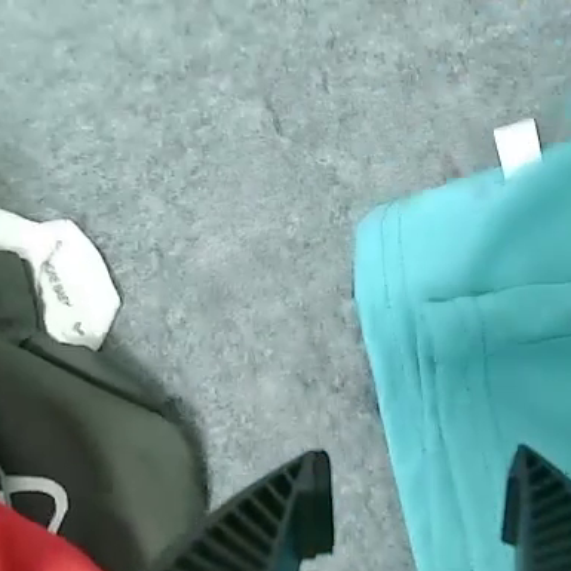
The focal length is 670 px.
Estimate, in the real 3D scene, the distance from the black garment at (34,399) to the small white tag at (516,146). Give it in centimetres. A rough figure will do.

Somewhere around 19 cm.

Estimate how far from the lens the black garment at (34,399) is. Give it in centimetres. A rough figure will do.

Maybe 23 cm.

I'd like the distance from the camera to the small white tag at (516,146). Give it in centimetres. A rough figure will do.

23 cm from the camera.

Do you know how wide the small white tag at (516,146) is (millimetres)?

15 mm

